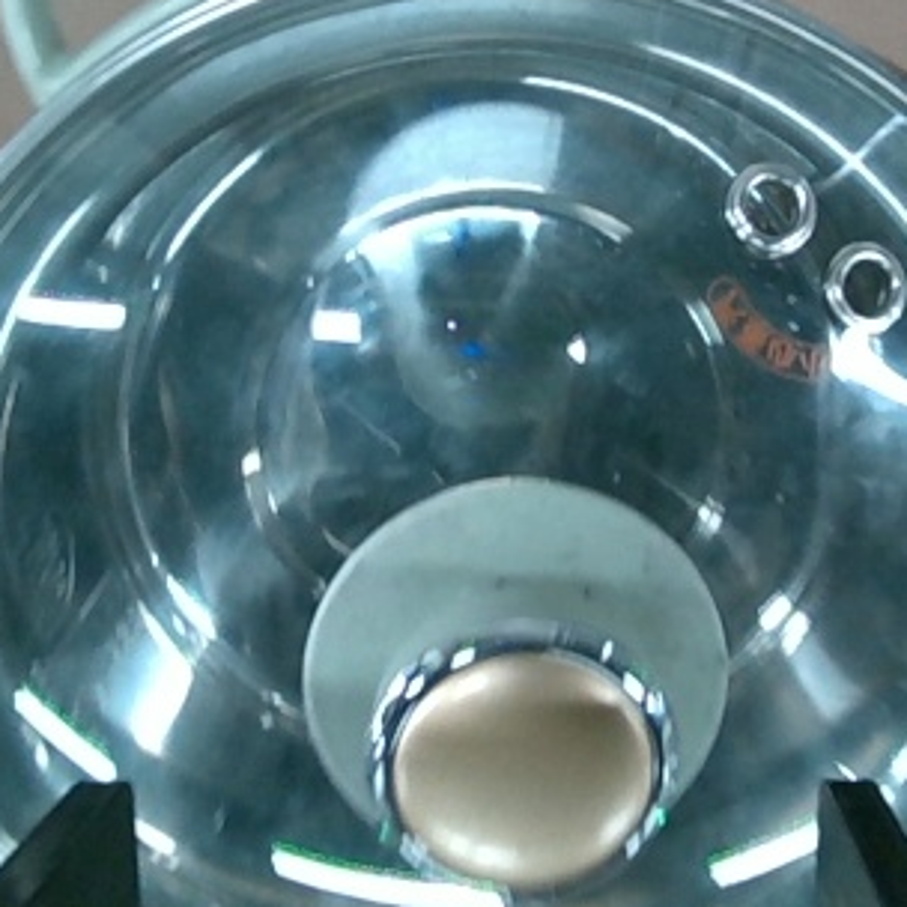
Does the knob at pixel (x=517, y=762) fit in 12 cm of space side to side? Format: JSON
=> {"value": true}
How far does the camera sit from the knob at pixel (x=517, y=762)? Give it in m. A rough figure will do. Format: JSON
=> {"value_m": 0.17}
